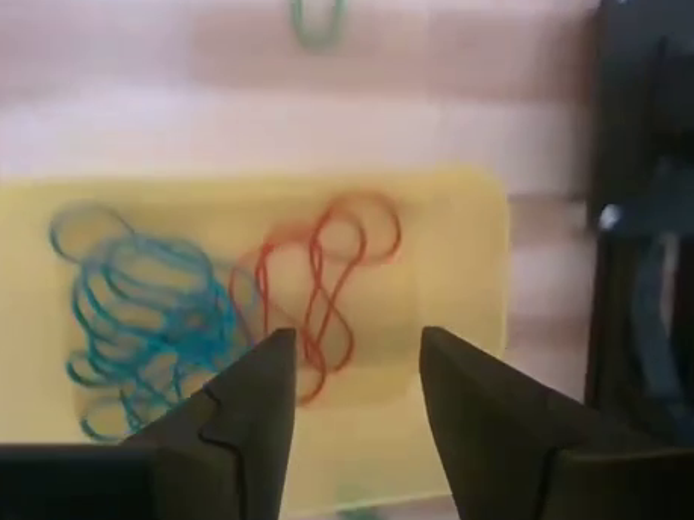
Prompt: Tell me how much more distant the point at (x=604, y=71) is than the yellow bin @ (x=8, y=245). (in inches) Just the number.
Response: 1.6

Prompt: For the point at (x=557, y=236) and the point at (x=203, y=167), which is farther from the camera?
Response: point at (x=557, y=236)

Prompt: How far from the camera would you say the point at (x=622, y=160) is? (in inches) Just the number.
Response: 9.7

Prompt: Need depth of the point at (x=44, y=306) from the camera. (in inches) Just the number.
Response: 8.2

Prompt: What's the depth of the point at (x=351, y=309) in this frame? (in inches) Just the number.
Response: 9.7

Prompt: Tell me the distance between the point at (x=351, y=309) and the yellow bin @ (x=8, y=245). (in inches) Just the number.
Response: 6.2

